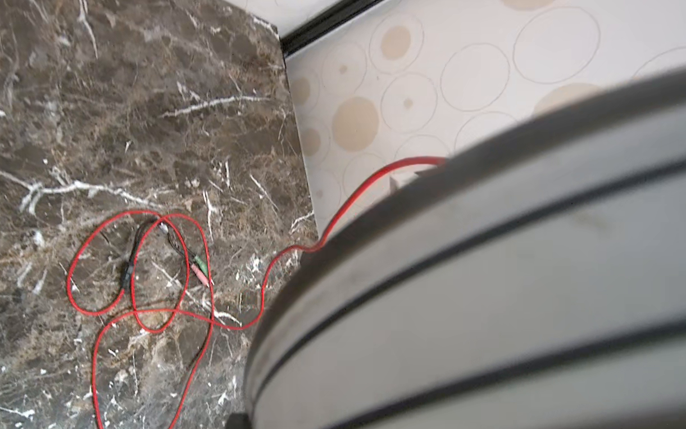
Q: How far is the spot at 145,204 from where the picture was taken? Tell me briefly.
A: Close to 43.5 centimetres.
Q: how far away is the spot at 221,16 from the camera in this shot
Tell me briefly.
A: Depth: 63.5 centimetres.
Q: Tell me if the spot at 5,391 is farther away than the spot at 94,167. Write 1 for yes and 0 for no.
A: 0
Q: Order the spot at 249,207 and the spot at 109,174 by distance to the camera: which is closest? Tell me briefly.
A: The spot at 109,174 is the nearer one.
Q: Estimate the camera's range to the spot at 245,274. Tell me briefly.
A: Close to 57.3 centimetres.
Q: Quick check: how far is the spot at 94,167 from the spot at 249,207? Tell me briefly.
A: They're about 26.2 centimetres apart.
